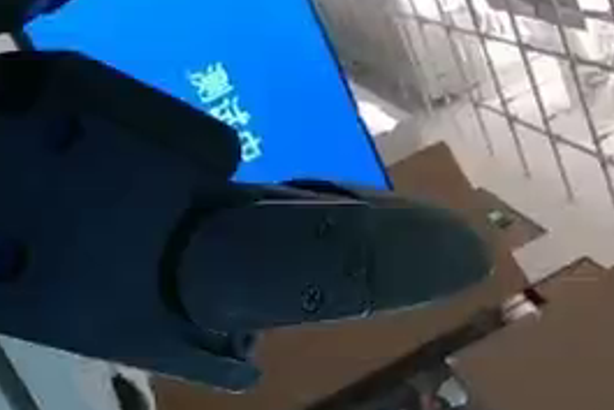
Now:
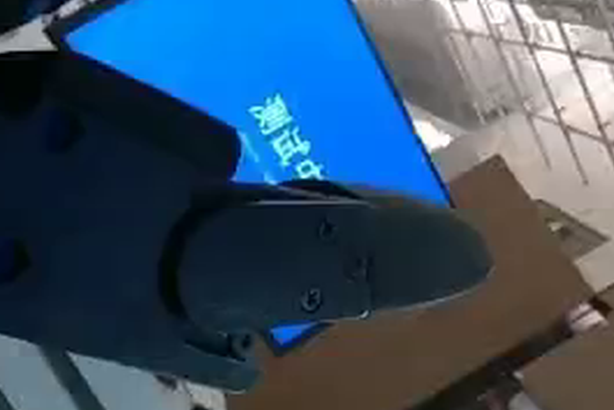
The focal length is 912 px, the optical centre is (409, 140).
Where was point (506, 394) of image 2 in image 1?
[436, 380]
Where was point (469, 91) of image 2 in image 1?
[417, 77]
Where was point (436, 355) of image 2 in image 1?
[369, 338]
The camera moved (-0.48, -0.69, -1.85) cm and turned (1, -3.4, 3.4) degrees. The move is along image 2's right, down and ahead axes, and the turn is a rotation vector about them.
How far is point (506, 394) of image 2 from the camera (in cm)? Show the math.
Match in image 1: (436, 380)
Lens distortion: small
Without the rotation = (436, 380) rotated by (-1, 3.4, -3.4) degrees = (505, 394)
Disparity in x = 505 - 506 = -1 px, too small to triangulate
Depth by eye ≈ 365.9 cm
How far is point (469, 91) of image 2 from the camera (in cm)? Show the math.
Match in image 1: (417, 77)
Lens distortion: small
Without the rotation = (417, 77) rotated by (-1, 3.4, -3.4) degrees = (468, 91)
Disparity in x = 468 - 469 = -1 px, too small to triangulate
Depth by eye ≈ 629.1 cm
